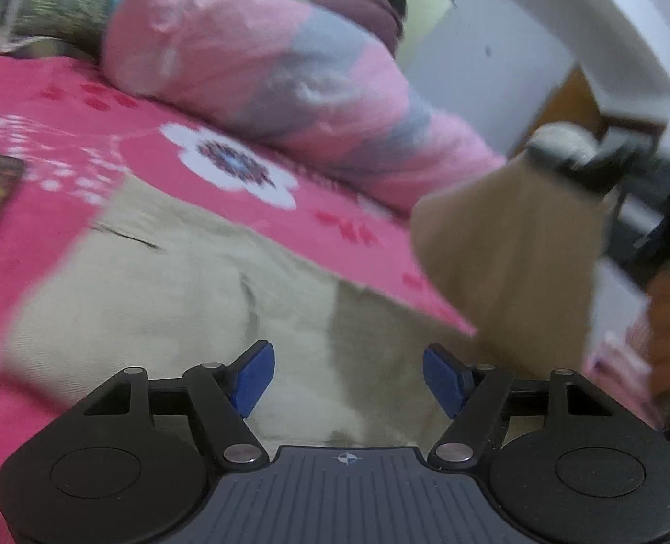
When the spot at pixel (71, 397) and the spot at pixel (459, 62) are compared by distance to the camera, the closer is the spot at pixel (71, 397).
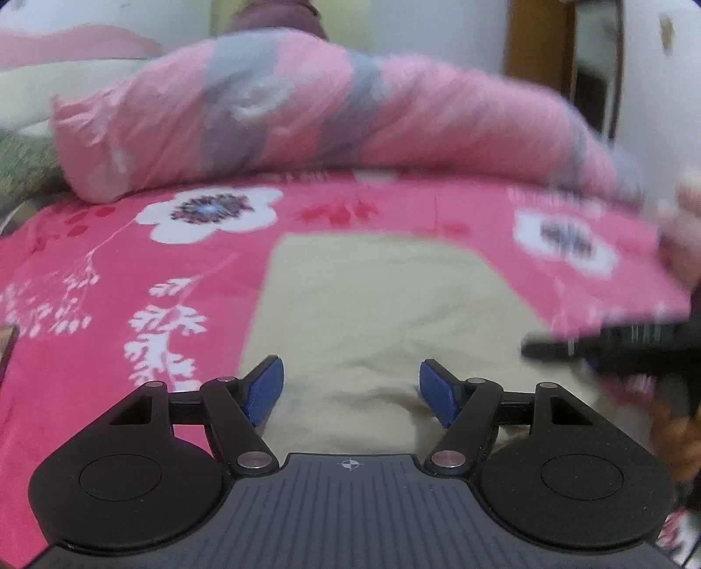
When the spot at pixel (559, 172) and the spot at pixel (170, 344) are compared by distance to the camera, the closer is the spot at pixel (170, 344).
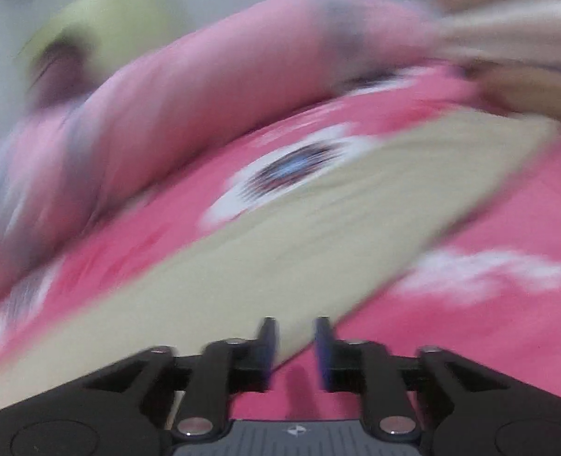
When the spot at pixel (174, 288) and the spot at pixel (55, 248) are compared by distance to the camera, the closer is the spot at pixel (174, 288).
